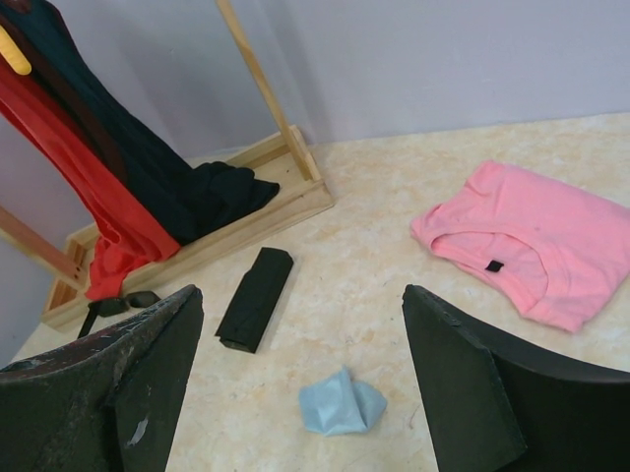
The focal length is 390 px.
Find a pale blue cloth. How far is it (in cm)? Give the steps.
Pixel: (338, 405)
Endpoints: (305, 424), (374, 389)
Span in pixels = √((374 − 305)² + (424 − 389)²) = 77 px
Actual span ≈ 9.0 cm
Depth = focal length × actual span ÷ span in pixels = 390 × 9.0 ÷ 77 = 45.6 cm
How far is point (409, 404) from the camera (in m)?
0.43
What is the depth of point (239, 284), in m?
0.64
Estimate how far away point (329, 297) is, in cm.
56.0
